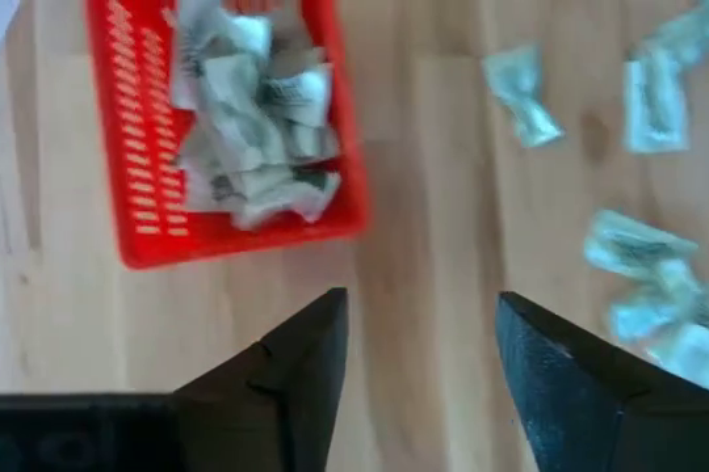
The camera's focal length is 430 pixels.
How far forward until the jaws are level with the basket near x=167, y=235 (millimetres)? Format: JSON Answer: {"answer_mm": 103}
Is the basket to the gripper's left or to its right? Format: JSON Answer: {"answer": "left"}
